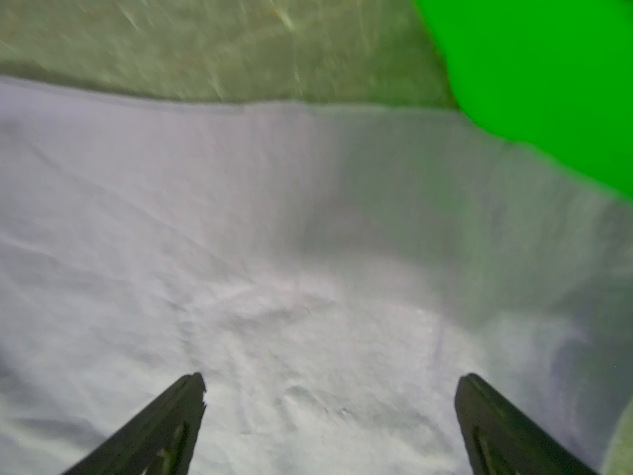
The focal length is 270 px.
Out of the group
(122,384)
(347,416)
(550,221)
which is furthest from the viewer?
(122,384)

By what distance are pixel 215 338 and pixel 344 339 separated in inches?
2.77

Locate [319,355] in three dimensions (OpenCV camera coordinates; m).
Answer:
(0.002, 0.057, 0.137)

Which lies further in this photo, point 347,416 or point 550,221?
point 347,416

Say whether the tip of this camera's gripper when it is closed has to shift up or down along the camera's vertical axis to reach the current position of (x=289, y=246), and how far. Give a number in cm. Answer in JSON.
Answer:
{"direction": "up", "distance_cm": 4.6}

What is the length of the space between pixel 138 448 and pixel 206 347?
0.273ft

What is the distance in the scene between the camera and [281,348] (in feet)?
0.461

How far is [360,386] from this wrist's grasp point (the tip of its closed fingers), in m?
0.048

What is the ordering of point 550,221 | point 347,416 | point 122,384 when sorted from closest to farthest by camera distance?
point 550,221
point 347,416
point 122,384

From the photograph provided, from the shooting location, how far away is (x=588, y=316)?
0.112 metres

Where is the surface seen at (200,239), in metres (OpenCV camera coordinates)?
(-0.061, 0.001, 0.145)

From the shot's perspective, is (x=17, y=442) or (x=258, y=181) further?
(x=17, y=442)

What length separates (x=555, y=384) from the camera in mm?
117

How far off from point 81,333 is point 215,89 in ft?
0.498

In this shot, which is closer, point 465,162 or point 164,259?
point 465,162

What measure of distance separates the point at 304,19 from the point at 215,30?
4.7cm

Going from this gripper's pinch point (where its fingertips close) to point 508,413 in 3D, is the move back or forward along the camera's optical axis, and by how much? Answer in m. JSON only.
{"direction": "back", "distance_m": 0.025}

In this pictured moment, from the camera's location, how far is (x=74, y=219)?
15.8cm

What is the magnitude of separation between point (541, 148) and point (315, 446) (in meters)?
0.173

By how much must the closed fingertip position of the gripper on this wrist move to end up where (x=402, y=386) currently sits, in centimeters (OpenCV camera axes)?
(3.7, 1.9, 3.5)

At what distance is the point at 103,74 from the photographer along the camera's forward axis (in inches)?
5.96

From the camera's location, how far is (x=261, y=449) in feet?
0.482

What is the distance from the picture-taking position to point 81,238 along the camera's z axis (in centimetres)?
15.8

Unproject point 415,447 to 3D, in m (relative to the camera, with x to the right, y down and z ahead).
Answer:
(0.050, 0.098, 0.131)

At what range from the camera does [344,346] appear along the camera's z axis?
0.134 m

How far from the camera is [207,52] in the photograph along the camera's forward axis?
5.49 inches

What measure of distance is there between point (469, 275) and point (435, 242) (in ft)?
0.071
